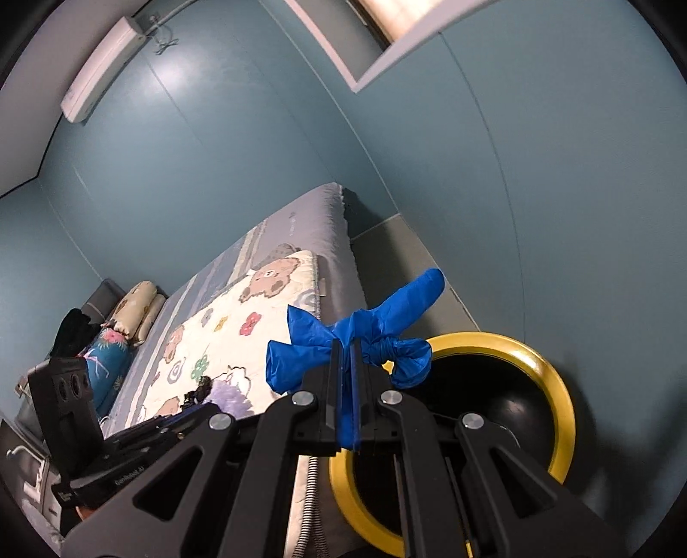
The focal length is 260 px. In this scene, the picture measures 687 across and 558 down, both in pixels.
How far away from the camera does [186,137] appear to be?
1363 mm

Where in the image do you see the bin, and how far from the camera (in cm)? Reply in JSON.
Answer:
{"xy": [554, 404], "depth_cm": 17.8}

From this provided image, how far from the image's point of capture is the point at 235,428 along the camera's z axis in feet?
0.215

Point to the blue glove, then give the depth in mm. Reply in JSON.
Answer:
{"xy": [365, 335], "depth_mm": 132}

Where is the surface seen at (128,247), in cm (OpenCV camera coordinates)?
(-192.1, -27.6, 173.5)

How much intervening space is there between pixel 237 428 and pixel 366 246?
1690 mm

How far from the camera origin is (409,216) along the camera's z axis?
1.332 m

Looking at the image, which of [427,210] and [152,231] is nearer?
[427,210]

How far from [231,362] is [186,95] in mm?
1725

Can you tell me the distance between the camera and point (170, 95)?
1.164 m

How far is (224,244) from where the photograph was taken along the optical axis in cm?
184.6

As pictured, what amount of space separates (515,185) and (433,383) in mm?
273

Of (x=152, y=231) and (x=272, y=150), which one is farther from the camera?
(x=152, y=231)

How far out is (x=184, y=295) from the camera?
1.655m

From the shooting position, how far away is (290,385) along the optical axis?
0.388 feet

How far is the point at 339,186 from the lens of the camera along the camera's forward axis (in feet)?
5.332

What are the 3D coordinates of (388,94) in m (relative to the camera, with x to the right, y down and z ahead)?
(0.087, -0.368, 0.430)

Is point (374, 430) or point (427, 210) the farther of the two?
point (427, 210)

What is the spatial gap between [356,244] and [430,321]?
0.934m
